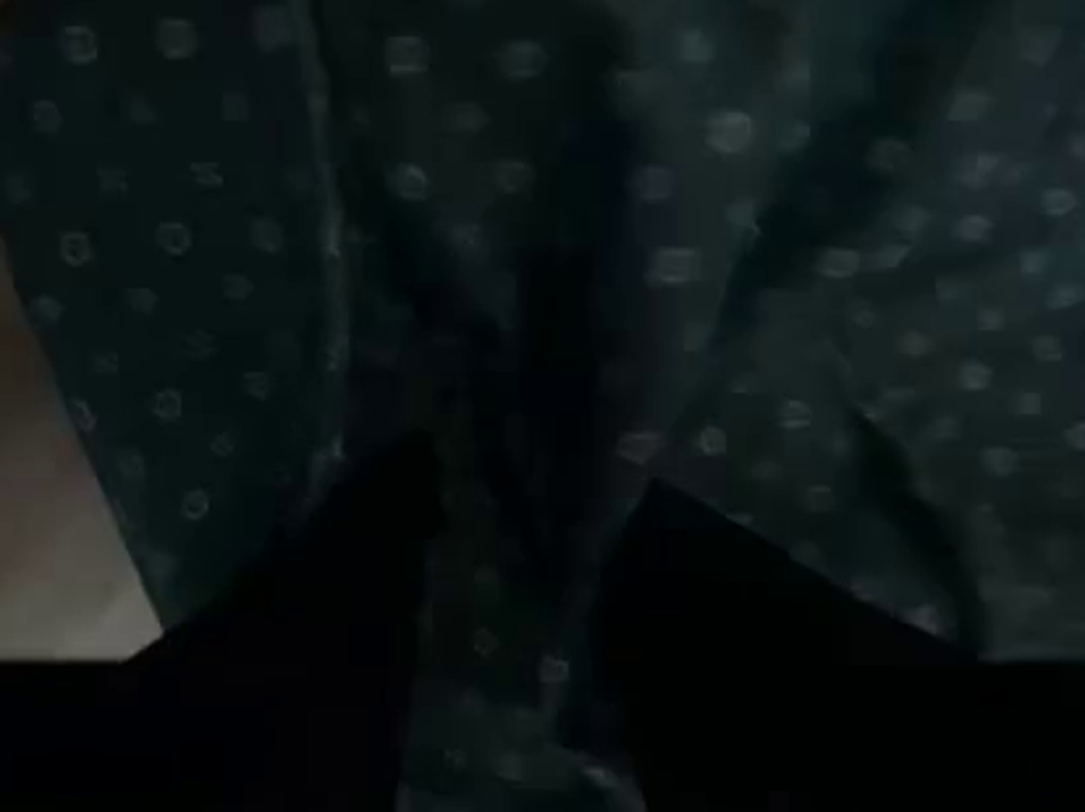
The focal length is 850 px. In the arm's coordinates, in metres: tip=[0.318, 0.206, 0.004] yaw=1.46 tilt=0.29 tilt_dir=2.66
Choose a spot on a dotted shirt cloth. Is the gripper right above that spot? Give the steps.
Dotted shirt cloth: pixel (703, 179)
Going straight down, the gripper lands at: (518, 497)
Gap right in the image ≈ 0.021 m
Gap up in the image ≈ 0.040 m
Image right, in the arm's axes = (cos(yaw), sin(yaw)) = (cos(1.46), sin(1.46)) = (0.111, 0.994)
Image up, in the arm's axes = (-sin(yaw), cos(yaw)) = (-0.994, 0.111)
Move = gap right × image right + gap up × image up = 0.021 × (0.111, 0.994) + 0.040 × (-0.994, 0.111) = (-0.037, 0.025) m
New position = tip + move = (0.318, 0.206) + (-0.037, 0.025) = (0.281, 0.231) m
Length of the move = √((-0.037)² + 0.025²) = 0.045 m
Lined up (within 0.02 m)? 0.045 ≥ 0.02, so no
